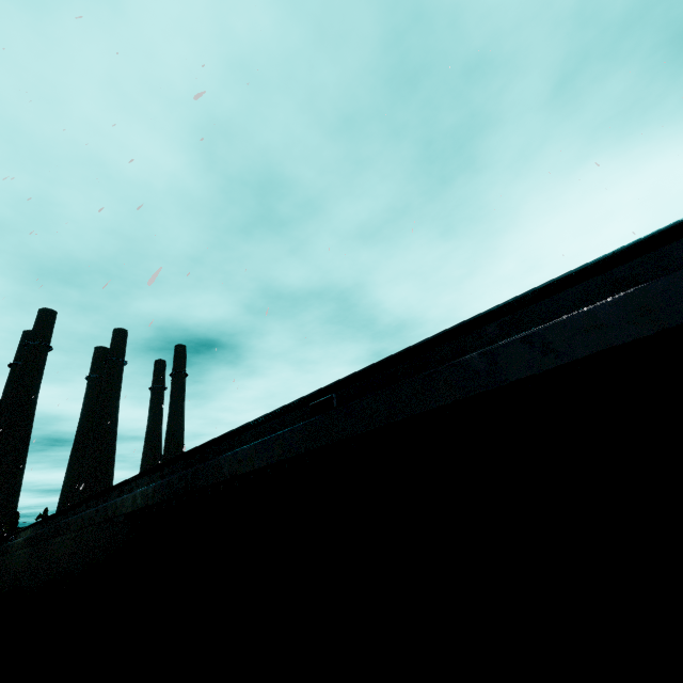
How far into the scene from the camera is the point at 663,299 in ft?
2.48

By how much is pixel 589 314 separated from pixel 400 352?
53 centimetres

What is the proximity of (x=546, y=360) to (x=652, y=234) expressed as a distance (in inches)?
14.5

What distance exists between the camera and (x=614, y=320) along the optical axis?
2.64 feet

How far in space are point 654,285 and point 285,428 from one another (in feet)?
4.35

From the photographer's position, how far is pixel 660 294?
0.76 metres

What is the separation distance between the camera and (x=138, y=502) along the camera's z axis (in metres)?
2.18

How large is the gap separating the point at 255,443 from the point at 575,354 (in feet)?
4.21

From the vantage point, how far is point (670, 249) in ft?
2.66

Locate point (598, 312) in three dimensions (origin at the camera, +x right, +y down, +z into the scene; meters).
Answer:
(0.62, -0.07, 0.83)

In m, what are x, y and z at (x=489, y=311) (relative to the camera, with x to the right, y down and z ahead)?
(0.43, -0.09, 1.00)

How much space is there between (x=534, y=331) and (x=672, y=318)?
267 millimetres

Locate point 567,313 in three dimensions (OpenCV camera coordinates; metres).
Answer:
(0.61, -0.08, 0.92)

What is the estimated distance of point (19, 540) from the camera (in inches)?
153

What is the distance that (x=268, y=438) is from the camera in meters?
1.51

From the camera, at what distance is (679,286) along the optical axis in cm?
74

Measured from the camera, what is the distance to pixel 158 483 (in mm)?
2068
